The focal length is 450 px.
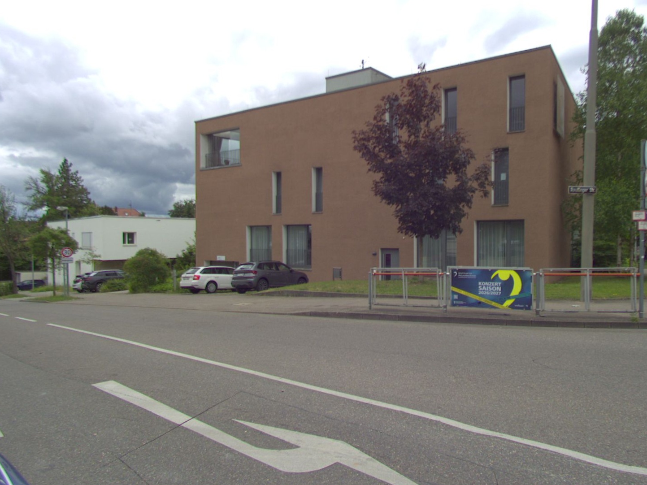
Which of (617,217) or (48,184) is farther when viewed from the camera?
(48,184)

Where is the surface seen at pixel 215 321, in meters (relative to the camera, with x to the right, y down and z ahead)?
(-2.86, 2.05, 12.11)

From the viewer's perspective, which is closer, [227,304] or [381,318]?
[381,318]

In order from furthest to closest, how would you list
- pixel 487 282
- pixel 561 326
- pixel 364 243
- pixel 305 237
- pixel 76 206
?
pixel 76 206
pixel 305 237
pixel 364 243
pixel 487 282
pixel 561 326

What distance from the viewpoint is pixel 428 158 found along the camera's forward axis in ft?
51.2

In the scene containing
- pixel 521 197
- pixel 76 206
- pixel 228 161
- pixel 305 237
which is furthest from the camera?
pixel 76 206

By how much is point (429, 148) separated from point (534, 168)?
6.81m

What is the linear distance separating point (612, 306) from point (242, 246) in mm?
22446

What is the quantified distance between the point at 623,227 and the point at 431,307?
445 inches

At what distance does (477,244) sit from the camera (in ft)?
68.0

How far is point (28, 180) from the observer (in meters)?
75.0

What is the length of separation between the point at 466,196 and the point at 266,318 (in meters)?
8.18

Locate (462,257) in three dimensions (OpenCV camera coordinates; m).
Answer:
(6.59, 0.68, 20.79)

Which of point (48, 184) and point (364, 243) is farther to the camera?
point (48, 184)

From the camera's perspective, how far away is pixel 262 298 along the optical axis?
61.1ft

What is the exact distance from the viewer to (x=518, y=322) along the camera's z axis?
30.3 feet

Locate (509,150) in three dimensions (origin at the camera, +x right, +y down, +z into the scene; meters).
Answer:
(8.29, -3.98, 19.50)

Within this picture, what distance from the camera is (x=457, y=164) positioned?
16320 mm

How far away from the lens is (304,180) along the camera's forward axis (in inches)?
1038

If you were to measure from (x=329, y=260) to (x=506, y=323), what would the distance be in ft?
53.9

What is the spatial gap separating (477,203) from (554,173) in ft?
12.2

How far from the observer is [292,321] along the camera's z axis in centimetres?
1154

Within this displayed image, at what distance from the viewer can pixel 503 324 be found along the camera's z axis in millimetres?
9331
